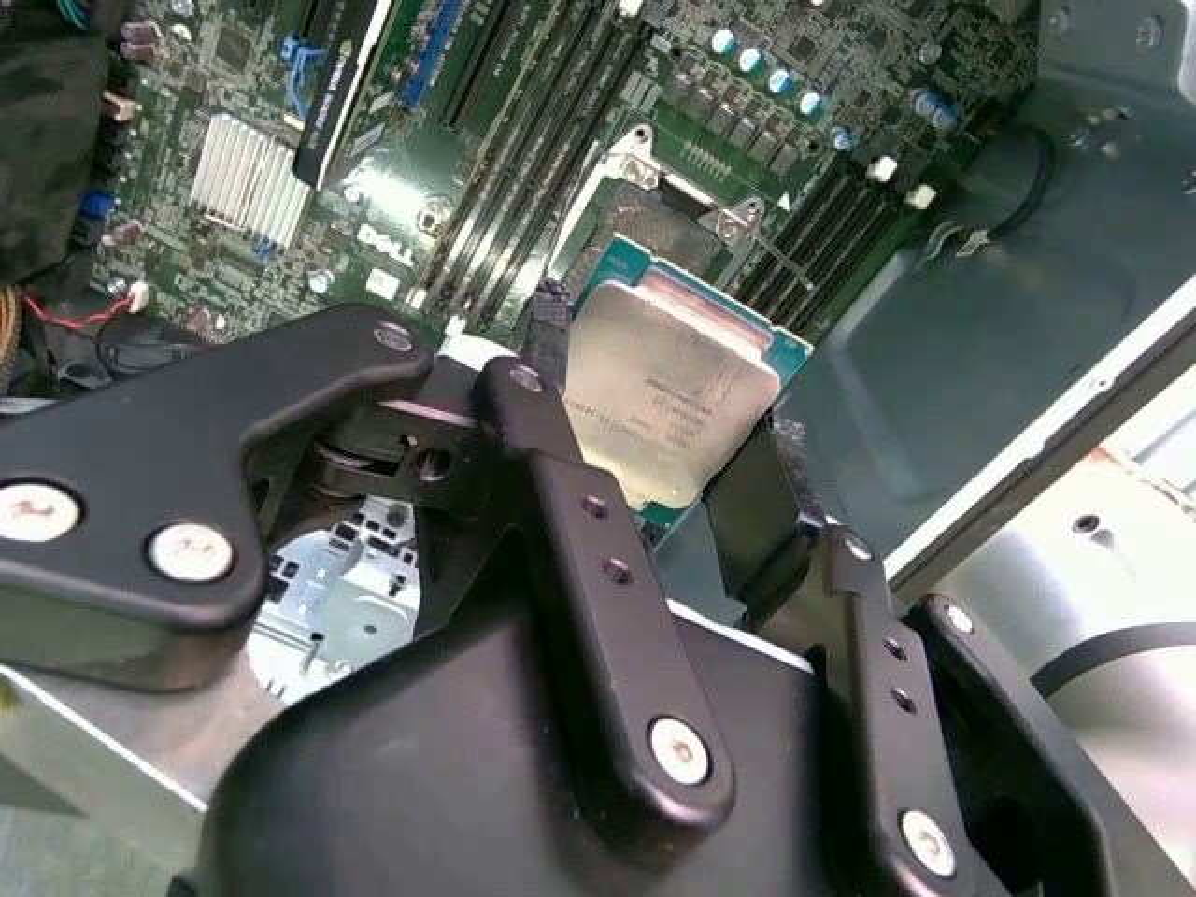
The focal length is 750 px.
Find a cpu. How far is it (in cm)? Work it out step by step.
Pixel: (669, 387)
Opposite edges: (570, 321), (743, 442)
Span in the image = sqrt((743 - 570)^2 + (442 - 321)^2) = 211 px
Physical span: about 4.4 cm
Distance = focal length * physical span / span in the image = 750 * 4.4 / 211 = 15.6 cm
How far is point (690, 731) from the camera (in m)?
0.065
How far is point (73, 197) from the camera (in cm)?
29.2
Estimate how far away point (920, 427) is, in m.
0.254
